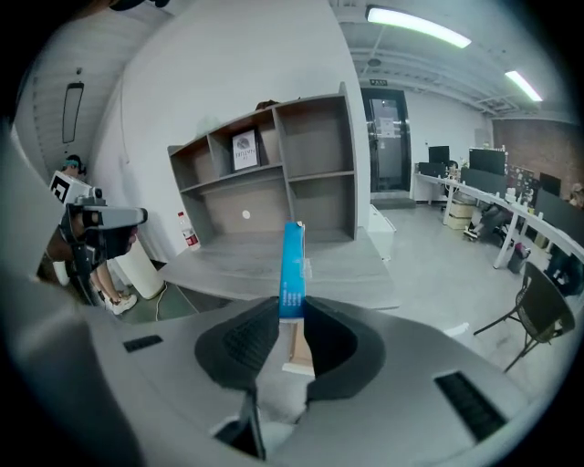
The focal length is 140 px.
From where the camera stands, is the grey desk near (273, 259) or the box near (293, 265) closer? the box
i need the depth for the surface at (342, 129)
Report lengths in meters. 0.460 meters
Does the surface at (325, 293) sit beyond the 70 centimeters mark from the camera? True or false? false
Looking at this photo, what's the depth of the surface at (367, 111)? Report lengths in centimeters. 211.1 centimeters
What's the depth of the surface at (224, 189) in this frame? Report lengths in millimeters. 713 millimeters
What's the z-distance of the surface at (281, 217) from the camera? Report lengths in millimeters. 716 millimeters
